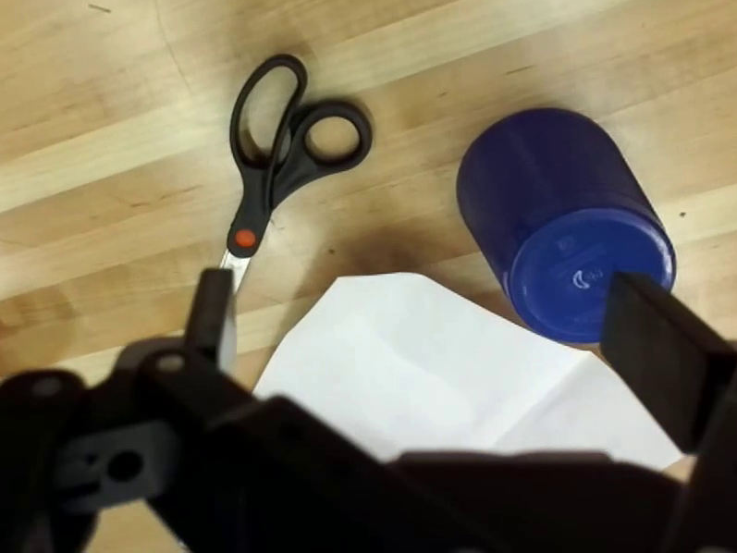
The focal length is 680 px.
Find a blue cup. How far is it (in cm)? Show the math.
Location: (560, 218)
Opposite edges: (489, 264), (636, 181)
Span in pixels = √((636 − 489)² + (264 − 181)²) = 169 px
Real span ≈ 6.9 cm
Distance from the camera = focal length × real span ÷ span in pixels = 680 × 6.9 ÷ 169 = 27.8 cm
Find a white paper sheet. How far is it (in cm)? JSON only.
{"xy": [425, 375], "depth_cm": 38.8}
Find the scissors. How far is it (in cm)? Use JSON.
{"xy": [277, 172], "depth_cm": 35.2}
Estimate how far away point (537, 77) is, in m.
0.328
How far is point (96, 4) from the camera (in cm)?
33.7
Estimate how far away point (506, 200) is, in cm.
28.7
